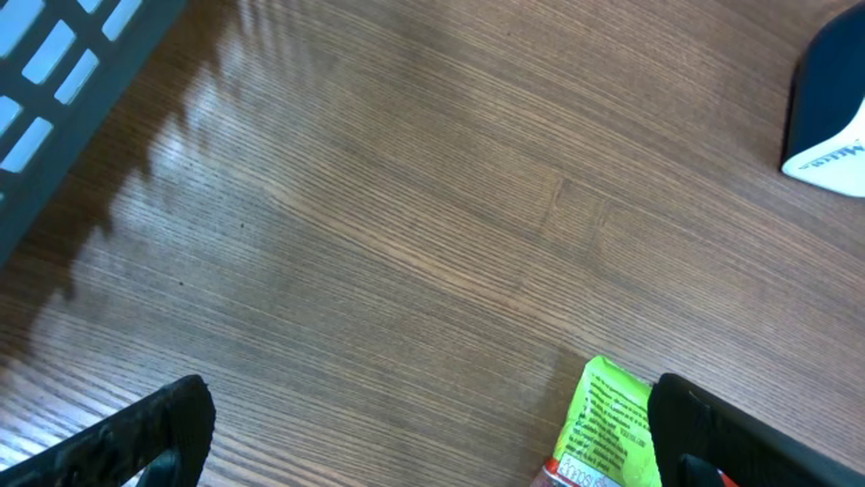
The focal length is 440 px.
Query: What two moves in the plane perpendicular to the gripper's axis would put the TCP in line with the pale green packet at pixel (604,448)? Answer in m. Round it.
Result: Move 0.10 meters to the right and 0.14 meters down.
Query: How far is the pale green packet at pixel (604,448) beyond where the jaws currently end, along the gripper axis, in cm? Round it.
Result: 10 centimeters or so.
